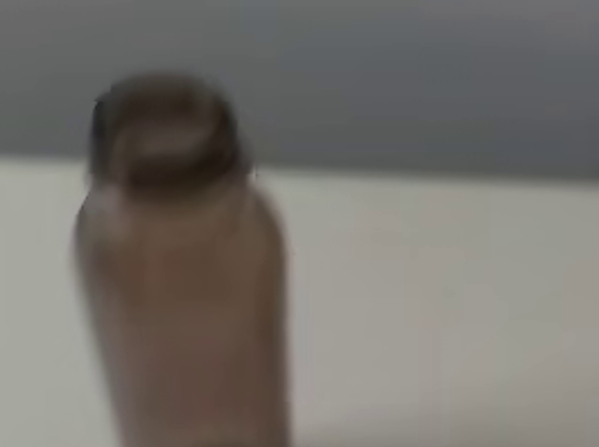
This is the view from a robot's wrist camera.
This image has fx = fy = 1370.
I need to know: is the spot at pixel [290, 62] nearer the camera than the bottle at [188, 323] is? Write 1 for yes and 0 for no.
0
